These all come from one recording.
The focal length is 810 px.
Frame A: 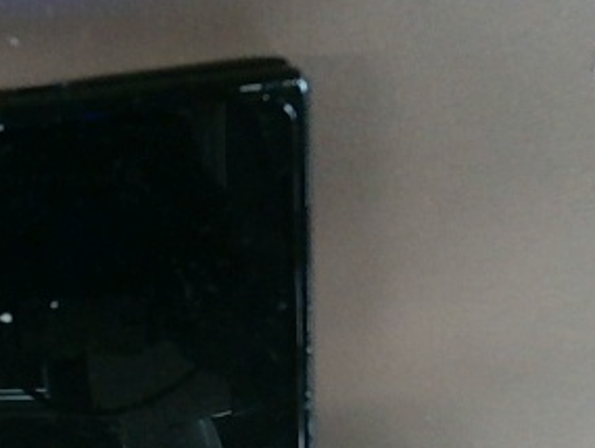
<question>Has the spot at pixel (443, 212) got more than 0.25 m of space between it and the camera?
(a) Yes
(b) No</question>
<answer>b</answer>
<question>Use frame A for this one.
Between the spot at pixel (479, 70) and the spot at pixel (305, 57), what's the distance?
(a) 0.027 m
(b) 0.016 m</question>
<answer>a</answer>
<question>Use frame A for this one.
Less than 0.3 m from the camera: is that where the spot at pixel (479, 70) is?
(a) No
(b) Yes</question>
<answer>b</answer>
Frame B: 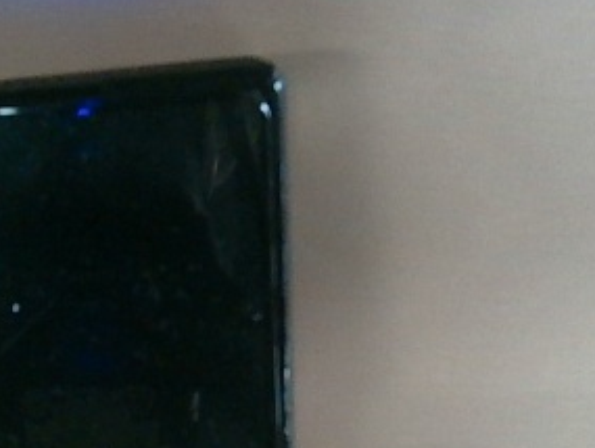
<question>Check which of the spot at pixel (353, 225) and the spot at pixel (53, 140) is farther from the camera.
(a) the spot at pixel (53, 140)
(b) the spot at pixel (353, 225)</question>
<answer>b</answer>
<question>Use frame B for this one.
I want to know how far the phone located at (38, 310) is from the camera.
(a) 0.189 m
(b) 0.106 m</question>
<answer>b</answer>
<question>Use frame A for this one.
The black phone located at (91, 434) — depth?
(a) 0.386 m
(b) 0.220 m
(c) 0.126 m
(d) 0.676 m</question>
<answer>c</answer>
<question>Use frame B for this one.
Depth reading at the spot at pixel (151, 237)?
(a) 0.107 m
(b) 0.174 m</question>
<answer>a</answer>
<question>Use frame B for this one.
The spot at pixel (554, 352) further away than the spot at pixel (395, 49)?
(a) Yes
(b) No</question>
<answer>a</answer>
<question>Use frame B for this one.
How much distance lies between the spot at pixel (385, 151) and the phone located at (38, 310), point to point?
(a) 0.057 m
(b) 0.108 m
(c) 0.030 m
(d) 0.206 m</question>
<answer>a</answer>
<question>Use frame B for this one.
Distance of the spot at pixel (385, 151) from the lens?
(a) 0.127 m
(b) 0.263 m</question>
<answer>a</answer>
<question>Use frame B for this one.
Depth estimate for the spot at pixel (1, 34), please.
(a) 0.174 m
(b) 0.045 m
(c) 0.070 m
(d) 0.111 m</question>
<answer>d</answer>
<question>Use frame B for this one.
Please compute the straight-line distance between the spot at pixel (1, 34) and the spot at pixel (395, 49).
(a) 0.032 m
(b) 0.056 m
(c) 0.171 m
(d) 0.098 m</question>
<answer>b</answer>
